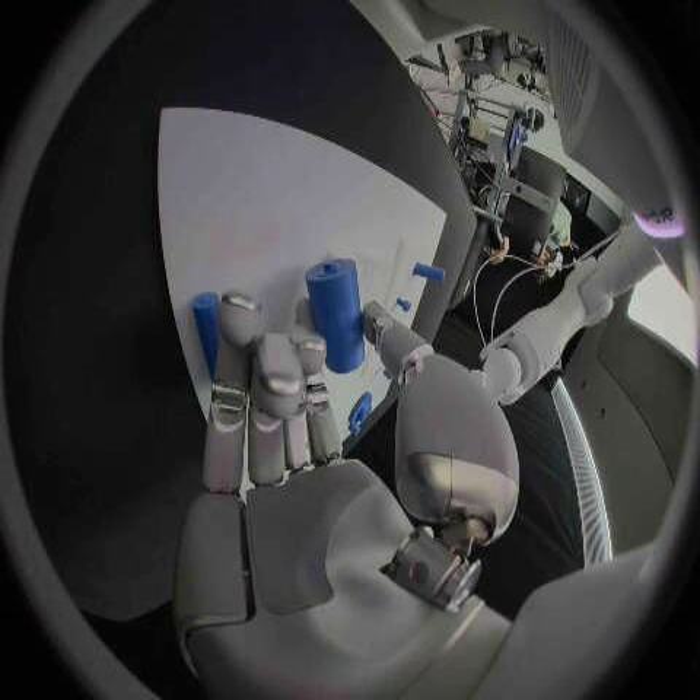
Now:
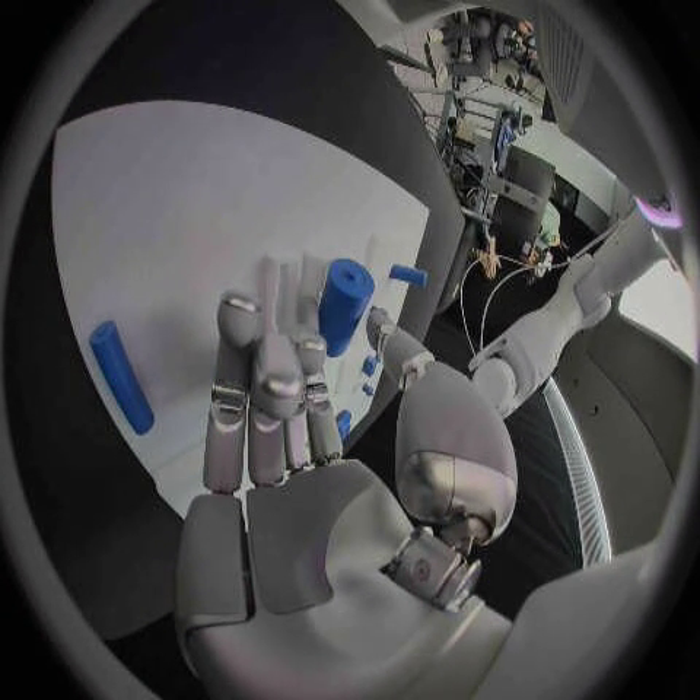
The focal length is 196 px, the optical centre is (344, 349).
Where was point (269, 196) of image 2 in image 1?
[333, 206]
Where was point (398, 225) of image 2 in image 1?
[421, 229]
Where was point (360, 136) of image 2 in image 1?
[396, 157]
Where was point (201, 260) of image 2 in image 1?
[283, 252]
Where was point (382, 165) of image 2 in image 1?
[411, 179]
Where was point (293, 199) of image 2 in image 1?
[349, 209]
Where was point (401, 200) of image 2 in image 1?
[424, 208]
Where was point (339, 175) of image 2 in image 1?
[380, 190]
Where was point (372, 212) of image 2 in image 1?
[402, 219]
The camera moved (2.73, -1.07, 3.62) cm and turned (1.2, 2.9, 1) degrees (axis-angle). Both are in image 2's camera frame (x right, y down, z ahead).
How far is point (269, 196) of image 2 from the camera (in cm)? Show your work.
Same point in image 1: (333, 206)
Lens distortion: too large to triangulate
Estimated depth ≈ 9.5 cm
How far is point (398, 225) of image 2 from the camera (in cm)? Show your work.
Same point in image 1: (421, 229)
Lens distortion: too large to triangulate
Estimated depth ≈ 21.7 cm
